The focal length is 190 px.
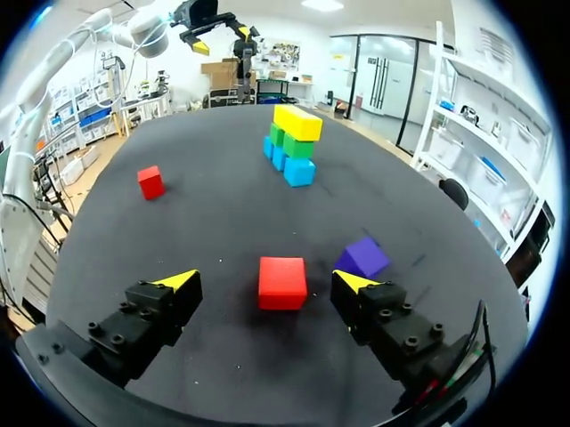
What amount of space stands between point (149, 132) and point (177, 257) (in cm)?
47.5

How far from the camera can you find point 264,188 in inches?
9.50

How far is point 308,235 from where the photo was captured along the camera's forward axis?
185 mm

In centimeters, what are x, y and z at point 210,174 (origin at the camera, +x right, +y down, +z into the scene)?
(-9.1, -4.8, 26.0)

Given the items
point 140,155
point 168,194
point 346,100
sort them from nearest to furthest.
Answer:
1. point 168,194
2. point 140,155
3. point 346,100

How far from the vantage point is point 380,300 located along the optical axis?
58 millimetres

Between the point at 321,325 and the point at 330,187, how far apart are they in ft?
0.606

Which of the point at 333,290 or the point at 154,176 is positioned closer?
the point at 333,290

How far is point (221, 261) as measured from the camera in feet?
0.508

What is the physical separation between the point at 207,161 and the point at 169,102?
4128 millimetres

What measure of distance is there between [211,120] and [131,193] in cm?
35.9

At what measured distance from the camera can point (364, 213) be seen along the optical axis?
0.214 m

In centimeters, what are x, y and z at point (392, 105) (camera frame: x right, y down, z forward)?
(234.4, -203.1, 277.0)

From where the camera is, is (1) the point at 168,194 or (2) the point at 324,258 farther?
(1) the point at 168,194

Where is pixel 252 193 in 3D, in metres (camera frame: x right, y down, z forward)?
(-0.026, -0.018, 0.232)

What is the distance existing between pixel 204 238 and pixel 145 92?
230.6cm

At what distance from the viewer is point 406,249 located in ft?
0.564

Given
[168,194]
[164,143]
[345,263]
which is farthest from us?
[164,143]

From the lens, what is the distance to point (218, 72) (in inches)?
112.70

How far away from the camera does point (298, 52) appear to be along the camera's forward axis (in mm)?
3342

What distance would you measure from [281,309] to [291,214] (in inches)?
4.25

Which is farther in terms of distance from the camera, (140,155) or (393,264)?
(140,155)

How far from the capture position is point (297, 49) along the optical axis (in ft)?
10.719
